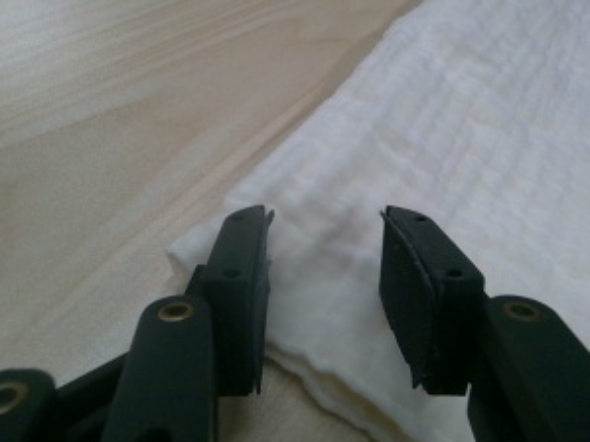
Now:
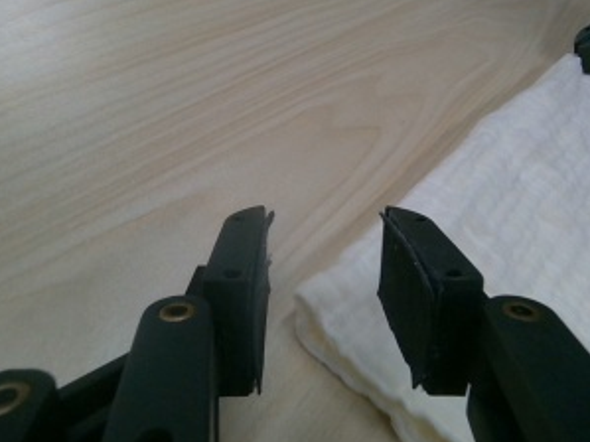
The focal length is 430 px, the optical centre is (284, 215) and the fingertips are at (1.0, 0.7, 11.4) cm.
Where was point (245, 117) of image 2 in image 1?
[202, 28]
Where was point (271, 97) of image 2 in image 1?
[231, 10]
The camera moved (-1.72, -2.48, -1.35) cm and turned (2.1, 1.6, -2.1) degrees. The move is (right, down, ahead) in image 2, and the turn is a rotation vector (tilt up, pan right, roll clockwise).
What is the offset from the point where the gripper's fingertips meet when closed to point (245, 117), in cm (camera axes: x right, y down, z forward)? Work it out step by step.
Same point in image 1: (202, 28)
Lens distortion: small
With the camera's turn undone = (202, 28) rotated by (-2.1, -1.6, 2.1) degrees = (197, 42)
Parallax in y = 42 − 117 = -75 px
Pixels from centre = 42 − 215 = -173 px
Depth = (focal length × move down − pixels from centre × move ahead) / parallax = (430 × (-2.48) − (-173) × (-1.35)) / (-75) = (-1066.4 − 233.55) / (-75) = -1299.95 / (-75) = 17.3 cm
Right of the camera = (x − centre x) × depth / focal length = (245 − 284) × 17.3 / 430 = -1.6 cm
Down from the camera = (y − centre y) × depth / focal length = (117 − 215) × 17.3 / 430 = -3.9 cm
Offset = (right, down, depth) − fingertips = (-1.6, -3.9, 17.3) − (1.0, 0.7, 11.4) = (-2.6, -4.6, 5.9) cm
Between the fingers? no
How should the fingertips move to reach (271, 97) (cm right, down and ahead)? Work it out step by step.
Same point in image 1: (231, 10)
Lens distortion: small
With the camera's turn undone = (231, 10) rotated by (-2.1, -1.6, 2.1) degrees = (227, 26)
Parallax in y = 26 − 97 = -71 px
Pixels from centre = 26 − 215 = -189 px
Depth = (focal length × move down − pixels from centre × move ahead) / parallax = (430 × (-2.48) − (-189) × (-1.35)) / (-71) = (-1066.4 − 255.15) / (-71) = -1321.55 / (-71) = 18.6 cm
Right of the camera = (x − centre x) × depth / focal length = (271 − 284) × 18.6 / 430 = -0.6 cm
Down from the camera = (y − centre y) × depth / focal length = (97 − 215) × 18.6 / 430 = -5.1 cm
Offset = (right, down, depth) − fingertips = (-0.6, -5.1, 18.6) − (1.0, 0.7, 11.4) = (-1.6, -5.8, 7.2) cm
Between the fingers? no
